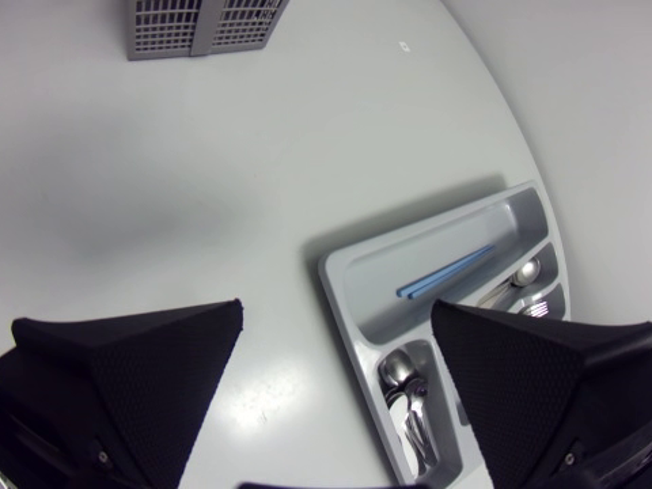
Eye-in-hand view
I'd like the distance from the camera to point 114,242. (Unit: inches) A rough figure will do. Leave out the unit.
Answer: 7
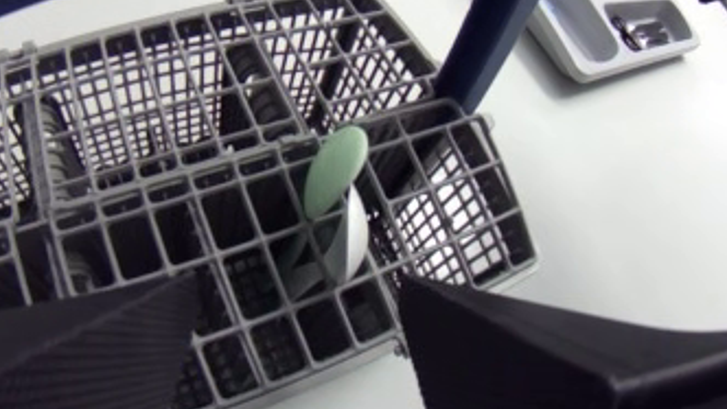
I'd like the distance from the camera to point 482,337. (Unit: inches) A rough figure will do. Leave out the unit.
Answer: 3
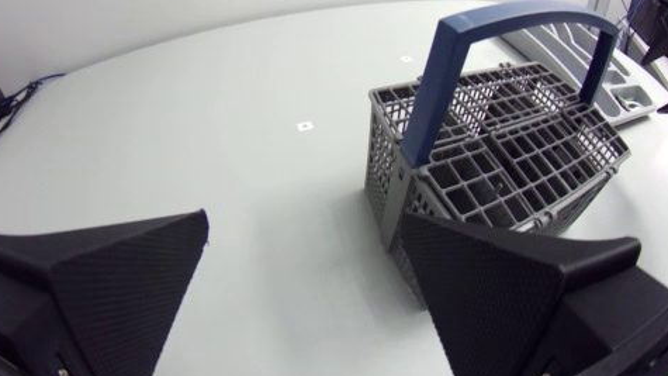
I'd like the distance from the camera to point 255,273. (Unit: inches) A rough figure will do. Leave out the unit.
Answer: 11
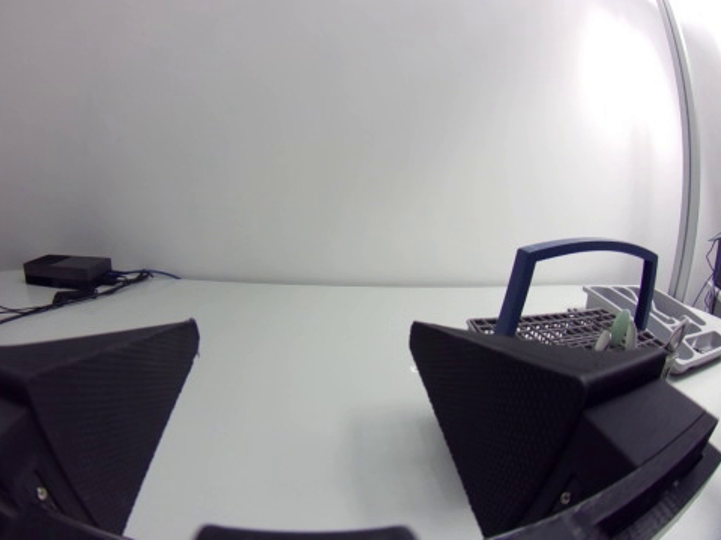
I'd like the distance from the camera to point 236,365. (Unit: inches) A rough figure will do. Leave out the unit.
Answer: 17
